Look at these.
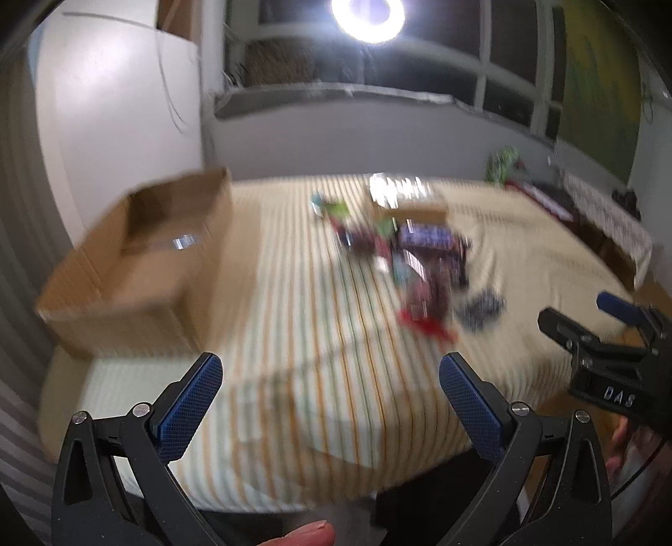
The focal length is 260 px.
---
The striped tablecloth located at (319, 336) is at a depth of 18.1 cm.
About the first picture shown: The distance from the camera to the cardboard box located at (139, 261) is 23.7 cm.
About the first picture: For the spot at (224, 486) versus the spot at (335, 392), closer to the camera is the spot at (224, 486).
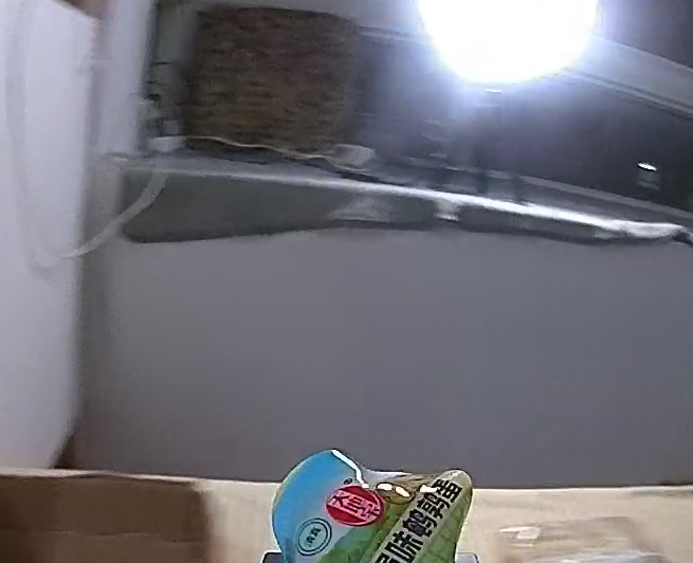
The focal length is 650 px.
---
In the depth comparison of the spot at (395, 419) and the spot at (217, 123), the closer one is the spot at (395, 419).
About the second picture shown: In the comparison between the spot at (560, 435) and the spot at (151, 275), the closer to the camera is the spot at (151, 275).
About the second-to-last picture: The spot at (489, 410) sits 6.1 cm from the camera.
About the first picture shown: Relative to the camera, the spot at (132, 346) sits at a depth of 14.4 cm.
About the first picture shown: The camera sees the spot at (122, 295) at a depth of 19.3 cm.
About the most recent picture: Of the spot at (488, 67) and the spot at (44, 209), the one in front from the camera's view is the spot at (44, 209).
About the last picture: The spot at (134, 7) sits 87.7 cm from the camera.
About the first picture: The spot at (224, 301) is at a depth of 20.3 cm.
